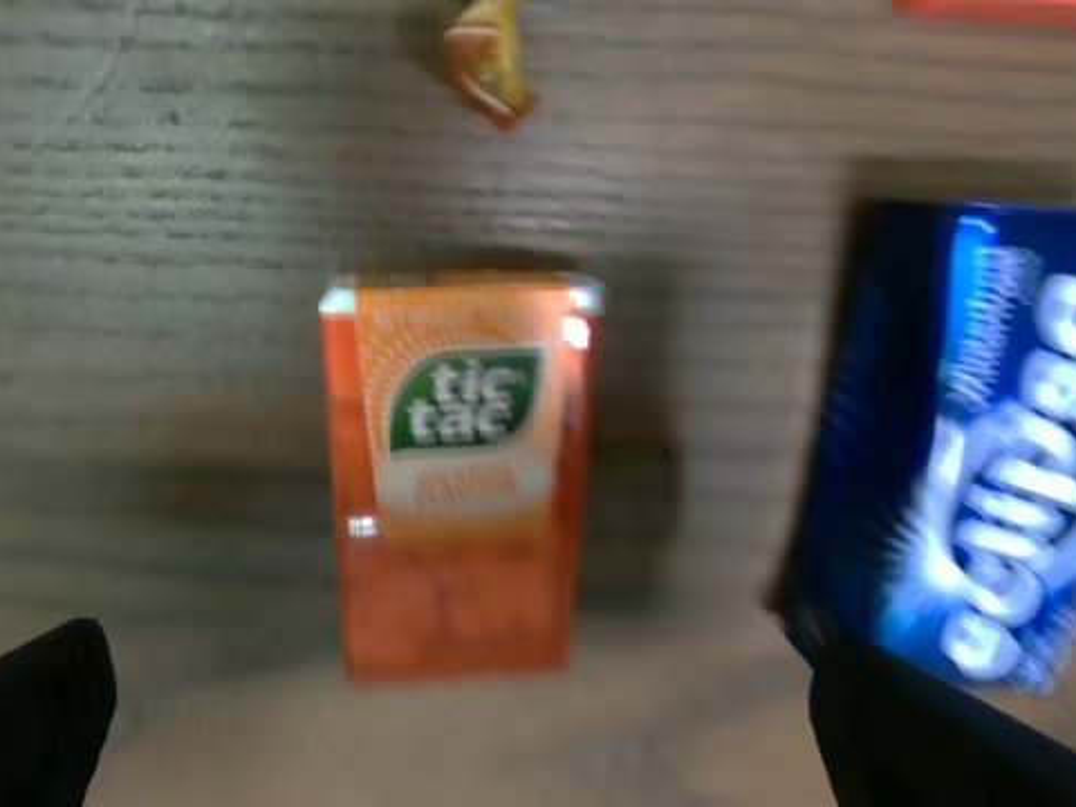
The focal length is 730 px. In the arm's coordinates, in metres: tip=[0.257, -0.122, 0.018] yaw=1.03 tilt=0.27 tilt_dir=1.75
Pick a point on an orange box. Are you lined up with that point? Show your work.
Orange box: at (458, 474)
Where the gripper would land: (434, 612)
Offset right in the image ~ 0.003 m
Offset up in the image ~ 0.023 m
Image right, in the arm's axes = (cos(yaw), sin(yaw)) = (cos(1.03), sin(1.03)) = (0.515, 0.857)
Image up, in the arm's axes = (-sin(yaw), cos(yaw)) = (-0.857, 0.515)
Move = offset right * image right + offset up * image up = 0.003 * (0.515, 0.857) + 0.023 * (-0.857, 0.515) = (-0.018, 0.014) m
New position = tip + move = (0.257, -0.122) + (-0.018, 0.014) = (0.239, -0.108) m
Distance to move = sqrt((-0.018)**2 + 0.014**2) = 0.023 m
Lined up (within 0.02 m)? 0.023 >= 0.02, so no
